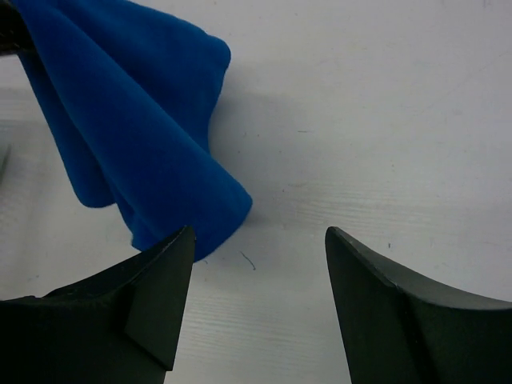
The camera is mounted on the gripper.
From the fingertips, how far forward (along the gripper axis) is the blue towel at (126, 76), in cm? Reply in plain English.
Approximately 6.4 centimeters.
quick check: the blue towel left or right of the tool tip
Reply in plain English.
For the blue towel, it's left.
